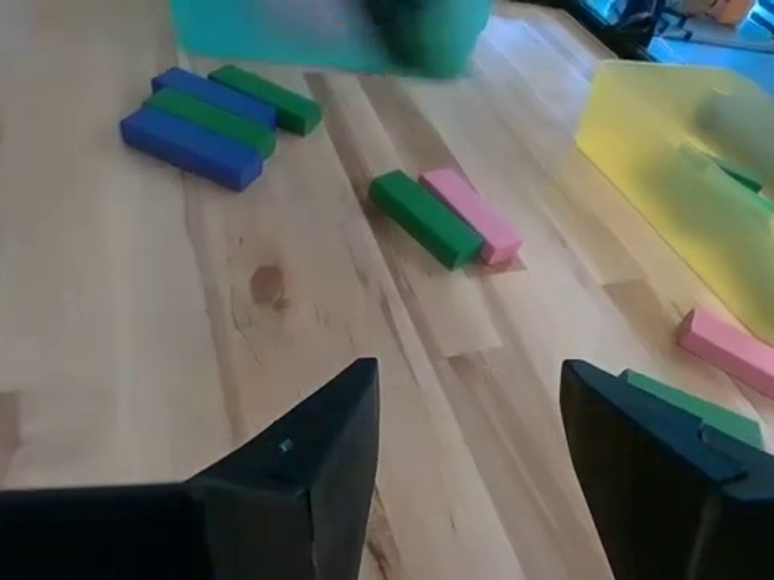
(1) Suppose a robot drags the blue block at x=168, y=137 a little to the left. Relative to the image, is that away from the centre or toward the centre?
Solution: Away from the centre.
(2) Which direction, right or left as seen by the camera, moves the green block at x=400, y=195 horizontally farther from the blue block at x=168, y=137?
Solution: Right.
(3) To swap the places of the green block at x=400, y=195 and the pink block at x=711, y=339, which way in the image must the green block at x=400, y=195 move, right or left?
Solution: Right.
